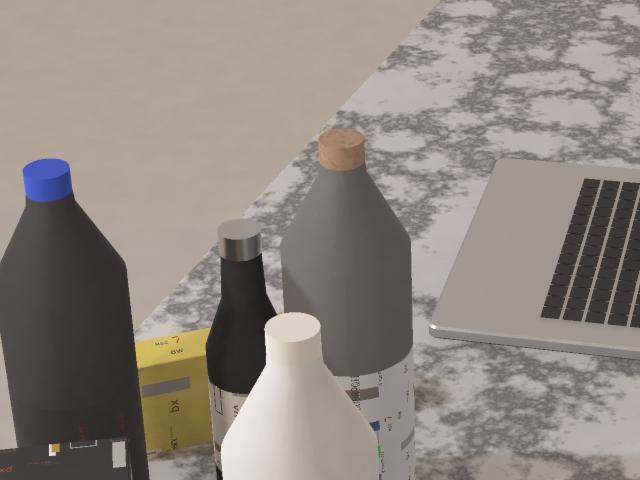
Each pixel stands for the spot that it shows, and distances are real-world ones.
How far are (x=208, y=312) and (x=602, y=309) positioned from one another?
344 millimetres

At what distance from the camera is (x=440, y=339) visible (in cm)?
151.8

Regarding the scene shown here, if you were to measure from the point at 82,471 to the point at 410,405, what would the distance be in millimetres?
278

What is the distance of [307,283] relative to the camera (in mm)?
1168

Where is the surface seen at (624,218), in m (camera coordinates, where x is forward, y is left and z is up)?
(1.667, -0.285, 0.020)

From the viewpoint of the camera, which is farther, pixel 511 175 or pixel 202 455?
pixel 511 175

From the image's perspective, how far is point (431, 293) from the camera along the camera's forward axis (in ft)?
5.20

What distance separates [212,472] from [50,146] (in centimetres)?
252.9

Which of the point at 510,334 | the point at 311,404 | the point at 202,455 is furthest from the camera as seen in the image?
the point at 510,334

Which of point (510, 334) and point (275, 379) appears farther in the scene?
point (510, 334)

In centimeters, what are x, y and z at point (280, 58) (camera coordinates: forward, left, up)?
(418.2, 9.3, 42.7)

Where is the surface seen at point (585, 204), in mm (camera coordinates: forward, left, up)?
(1693, -253, 34)

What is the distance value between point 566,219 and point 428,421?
13.30 inches

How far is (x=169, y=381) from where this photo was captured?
4.472ft

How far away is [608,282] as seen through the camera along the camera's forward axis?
5.133 feet

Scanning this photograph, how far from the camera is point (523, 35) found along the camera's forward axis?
2.09m

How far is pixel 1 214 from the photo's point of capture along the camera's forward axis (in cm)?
355.1

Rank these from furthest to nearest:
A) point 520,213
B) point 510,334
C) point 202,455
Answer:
1. point 520,213
2. point 510,334
3. point 202,455

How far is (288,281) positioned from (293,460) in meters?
0.25

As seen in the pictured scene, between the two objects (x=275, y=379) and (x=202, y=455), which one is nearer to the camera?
(x=275, y=379)

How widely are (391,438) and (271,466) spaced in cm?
28.2

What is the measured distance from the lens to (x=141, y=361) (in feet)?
4.45

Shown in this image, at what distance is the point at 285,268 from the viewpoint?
3.885ft
